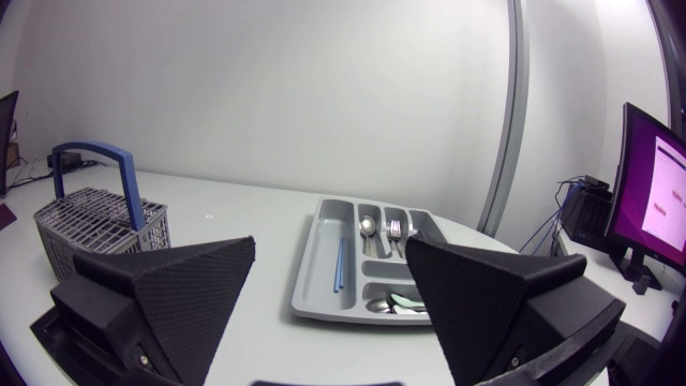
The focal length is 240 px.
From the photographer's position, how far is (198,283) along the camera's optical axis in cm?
6.5

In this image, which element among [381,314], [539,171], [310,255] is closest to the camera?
[381,314]

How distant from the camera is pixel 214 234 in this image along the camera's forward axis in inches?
18.02

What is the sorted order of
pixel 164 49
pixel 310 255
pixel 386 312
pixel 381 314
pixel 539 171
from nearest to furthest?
1. pixel 381 314
2. pixel 386 312
3. pixel 310 255
4. pixel 164 49
5. pixel 539 171

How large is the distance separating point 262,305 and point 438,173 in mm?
741

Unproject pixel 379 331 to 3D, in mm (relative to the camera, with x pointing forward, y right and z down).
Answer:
(280, 63, 204)

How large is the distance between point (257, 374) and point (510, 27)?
3.199ft

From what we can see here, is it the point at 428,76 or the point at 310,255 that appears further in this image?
the point at 428,76

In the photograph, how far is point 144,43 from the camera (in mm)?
606

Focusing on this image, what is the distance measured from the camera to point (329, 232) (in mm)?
550

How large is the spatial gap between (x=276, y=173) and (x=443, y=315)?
2.483 ft

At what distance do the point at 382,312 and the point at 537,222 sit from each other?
1155 mm

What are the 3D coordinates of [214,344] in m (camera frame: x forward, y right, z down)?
(0.071, -0.046, 0.064)

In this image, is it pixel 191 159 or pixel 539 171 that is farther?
pixel 539 171

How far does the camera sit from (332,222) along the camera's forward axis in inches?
23.64

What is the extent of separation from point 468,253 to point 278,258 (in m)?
0.398

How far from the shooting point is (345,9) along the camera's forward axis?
0.643 m

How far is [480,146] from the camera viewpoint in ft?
2.637

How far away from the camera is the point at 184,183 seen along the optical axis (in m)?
0.701

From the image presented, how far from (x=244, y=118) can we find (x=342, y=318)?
664 mm

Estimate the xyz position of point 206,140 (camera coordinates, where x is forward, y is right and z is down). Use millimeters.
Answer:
(745, -432, -135)

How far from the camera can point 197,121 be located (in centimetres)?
72.3

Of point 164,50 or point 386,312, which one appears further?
point 164,50
